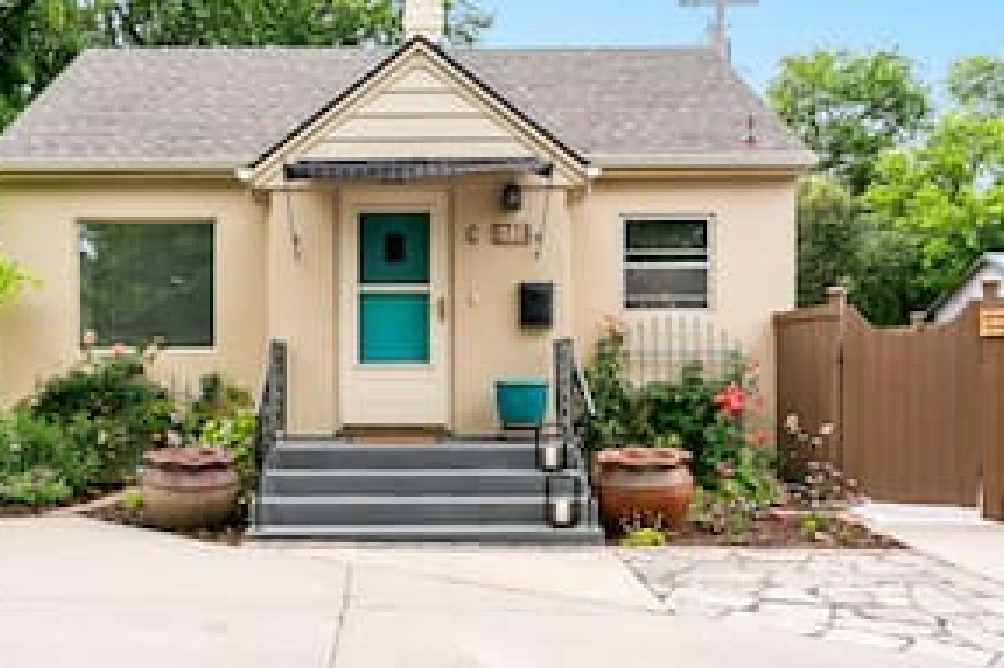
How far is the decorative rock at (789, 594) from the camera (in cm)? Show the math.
Endpoints: (759, 593), (818, 597)
Real size: about 34.0 cm
Apparent size = sqrt((818 - 759)^2 + (597 - 593)^2) = 59 px
Focal length: about 1040 px
Distance from the camera = focal length * real size / apparent size = 1040 * 34.0 / 59 = 599.3 cm
